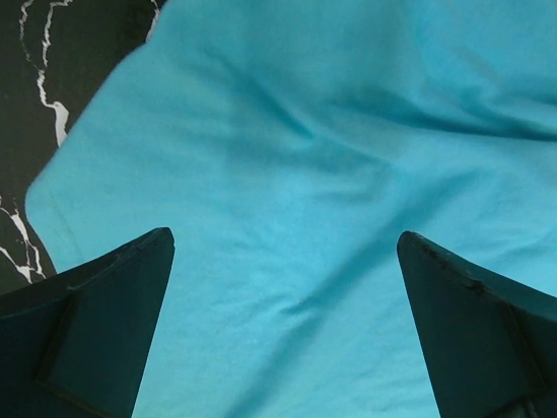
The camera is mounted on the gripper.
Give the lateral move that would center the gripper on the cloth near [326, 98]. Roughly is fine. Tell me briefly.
I'd say 19mm right.

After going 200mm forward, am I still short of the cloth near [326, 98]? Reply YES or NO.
NO

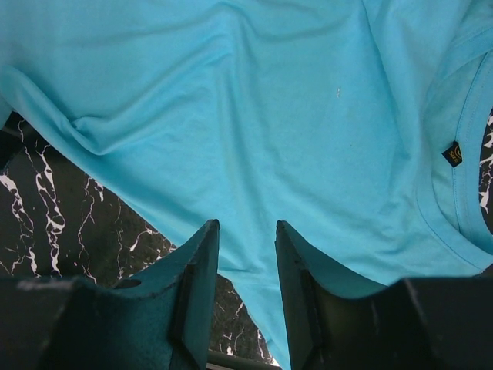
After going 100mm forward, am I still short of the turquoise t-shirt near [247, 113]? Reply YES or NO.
YES

